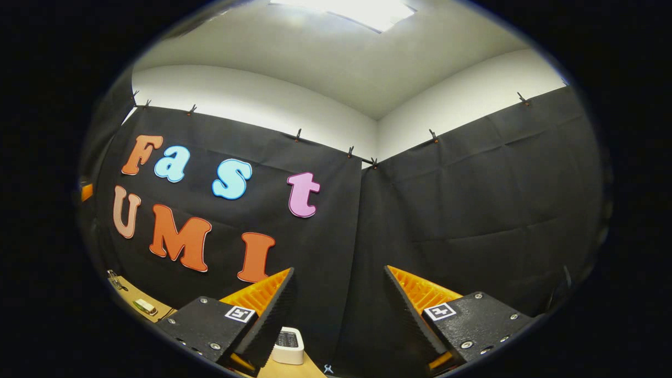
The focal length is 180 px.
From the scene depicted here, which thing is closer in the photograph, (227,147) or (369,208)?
(227,147)

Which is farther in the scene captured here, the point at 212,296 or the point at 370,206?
the point at 370,206

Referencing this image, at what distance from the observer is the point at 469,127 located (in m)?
0.644

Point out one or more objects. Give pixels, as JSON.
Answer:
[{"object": "tabletop", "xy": [285, 374]}]

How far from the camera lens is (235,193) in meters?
0.773

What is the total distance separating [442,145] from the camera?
77.8 cm

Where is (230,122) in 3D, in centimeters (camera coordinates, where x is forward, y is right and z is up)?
(82.3, -61.5, 43.8)

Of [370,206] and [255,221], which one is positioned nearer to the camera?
[255,221]

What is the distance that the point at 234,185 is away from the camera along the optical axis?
0.770 meters

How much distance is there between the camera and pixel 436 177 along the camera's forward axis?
29.73 inches

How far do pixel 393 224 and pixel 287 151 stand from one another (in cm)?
75.5

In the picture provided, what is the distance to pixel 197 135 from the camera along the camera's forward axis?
69.2 centimetres

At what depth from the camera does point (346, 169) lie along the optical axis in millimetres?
1145

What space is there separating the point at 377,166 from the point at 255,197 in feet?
2.793

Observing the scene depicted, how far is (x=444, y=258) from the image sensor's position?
1.839 feet

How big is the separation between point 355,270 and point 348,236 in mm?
263

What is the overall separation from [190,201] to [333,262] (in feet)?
2.809

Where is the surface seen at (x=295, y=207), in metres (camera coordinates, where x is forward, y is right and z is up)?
(0.909, -0.213, -0.112)
